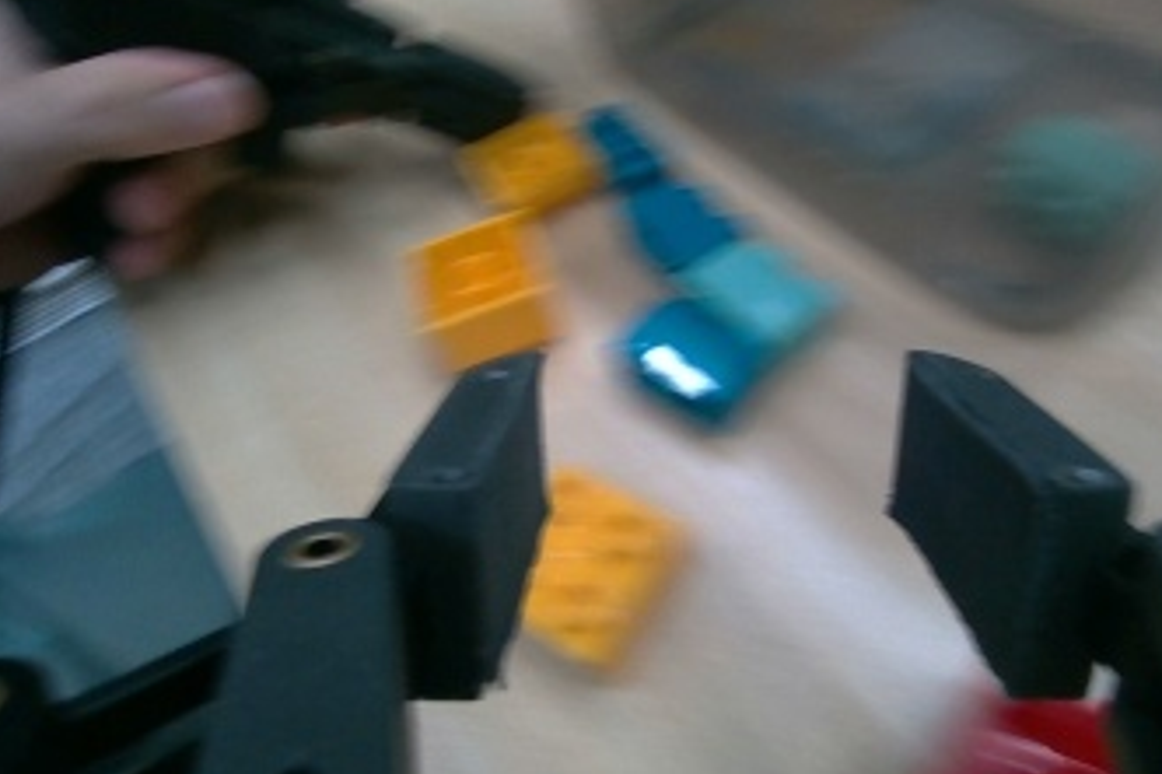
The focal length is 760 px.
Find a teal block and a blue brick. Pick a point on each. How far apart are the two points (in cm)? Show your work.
Teal block: at (747, 281), depth: about 18.6 cm
Blue brick: at (680, 229), depth: about 20.1 cm
Gap across the image: about 2.2 cm
Depth gap = 20.1 - 18.6 = 1.5 cm
Distance = sqrt(gap across the image^2 + depth gap^2) = sqrt(2.2^2 + 1.5^2) = 2.7 cm
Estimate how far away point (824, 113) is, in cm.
23.9
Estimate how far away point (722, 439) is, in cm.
17.9
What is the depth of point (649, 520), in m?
0.156
